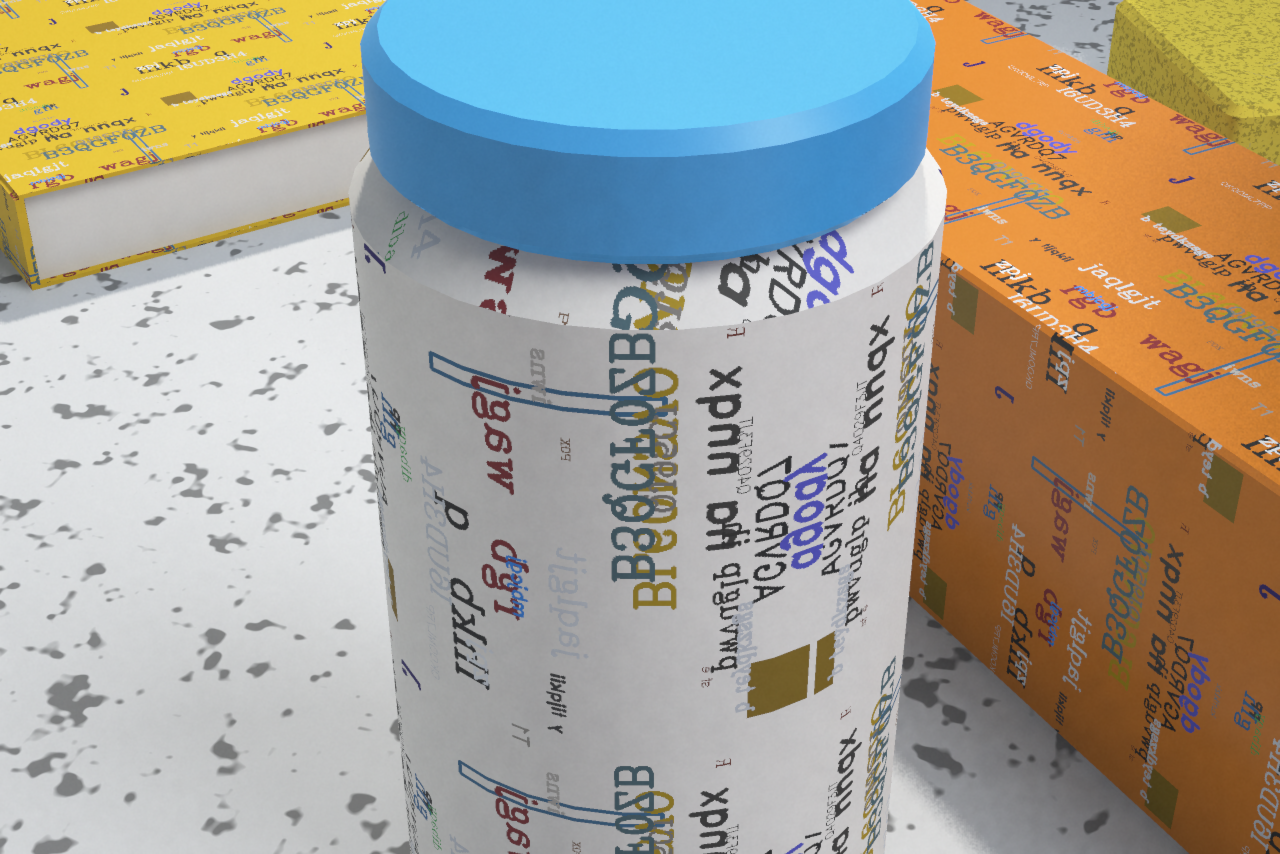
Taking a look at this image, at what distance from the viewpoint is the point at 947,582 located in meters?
0.325

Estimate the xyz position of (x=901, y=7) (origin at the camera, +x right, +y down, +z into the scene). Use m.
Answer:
(0.029, -0.047, 0.218)

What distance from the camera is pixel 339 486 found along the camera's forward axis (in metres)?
0.366

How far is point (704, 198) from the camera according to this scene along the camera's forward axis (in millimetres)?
193

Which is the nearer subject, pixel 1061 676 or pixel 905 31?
pixel 905 31

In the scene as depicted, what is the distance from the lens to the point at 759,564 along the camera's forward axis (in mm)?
217

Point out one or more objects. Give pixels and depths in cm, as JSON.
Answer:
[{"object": "jar", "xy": [647, 413], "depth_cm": 20.3}]

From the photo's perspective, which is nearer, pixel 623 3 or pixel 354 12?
pixel 623 3

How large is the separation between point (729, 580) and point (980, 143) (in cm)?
14.3

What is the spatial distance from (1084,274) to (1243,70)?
17.1 centimetres

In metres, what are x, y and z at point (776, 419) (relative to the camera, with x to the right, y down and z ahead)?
(0.015, -0.001, 0.207)

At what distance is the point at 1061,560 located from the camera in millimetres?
294

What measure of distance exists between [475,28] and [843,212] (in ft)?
0.151

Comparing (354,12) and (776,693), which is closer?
(776,693)

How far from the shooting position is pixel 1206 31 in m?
0.460

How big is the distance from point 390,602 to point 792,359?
2.79 inches

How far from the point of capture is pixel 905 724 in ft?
1.019

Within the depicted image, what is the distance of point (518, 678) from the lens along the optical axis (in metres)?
0.228
